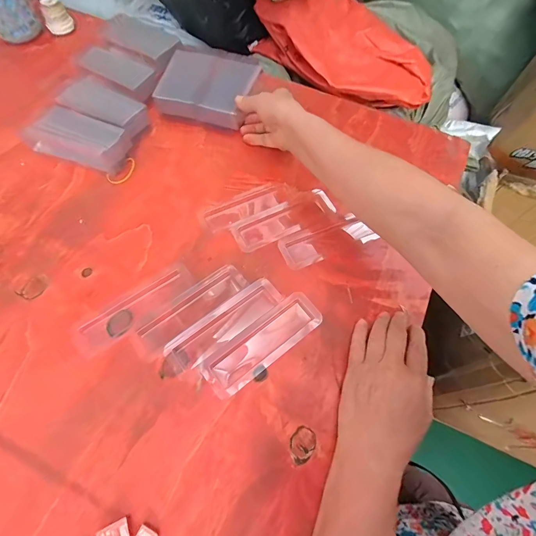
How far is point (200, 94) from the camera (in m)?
0.469
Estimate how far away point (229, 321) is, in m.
0.342
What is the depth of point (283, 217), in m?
0.405
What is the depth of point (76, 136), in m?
0.410
